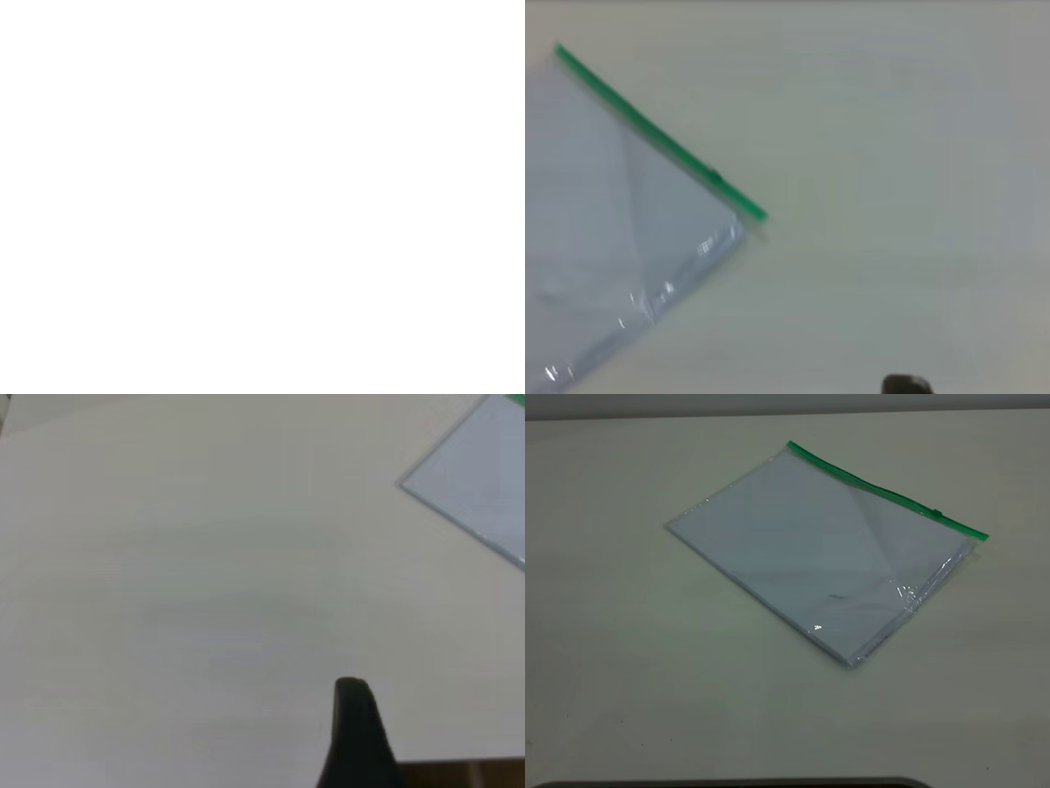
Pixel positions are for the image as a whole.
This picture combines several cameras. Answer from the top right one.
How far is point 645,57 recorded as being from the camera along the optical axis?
0.708 meters

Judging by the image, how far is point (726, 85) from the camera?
0.679 metres

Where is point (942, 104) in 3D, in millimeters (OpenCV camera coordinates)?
(139, -83, 651)

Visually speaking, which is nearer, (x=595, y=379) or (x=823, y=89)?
(x=595, y=379)

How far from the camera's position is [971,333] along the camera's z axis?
1.694 feet

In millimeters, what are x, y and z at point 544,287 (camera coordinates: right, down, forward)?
(-189, 70, 556)

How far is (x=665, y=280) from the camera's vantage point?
21.85 inches

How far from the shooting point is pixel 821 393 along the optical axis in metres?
0.494

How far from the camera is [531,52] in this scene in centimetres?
72.1

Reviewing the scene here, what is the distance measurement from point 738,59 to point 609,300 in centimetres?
27.7

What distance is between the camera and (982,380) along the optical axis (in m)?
0.495

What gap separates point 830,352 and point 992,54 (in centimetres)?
34.2

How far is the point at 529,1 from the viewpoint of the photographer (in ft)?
2.538

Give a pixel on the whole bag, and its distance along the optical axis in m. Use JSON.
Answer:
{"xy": [571, 223], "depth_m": 0.592}

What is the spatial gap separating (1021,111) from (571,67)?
42.1 centimetres

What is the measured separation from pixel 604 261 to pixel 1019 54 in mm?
423

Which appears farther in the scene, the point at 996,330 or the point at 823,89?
the point at 823,89
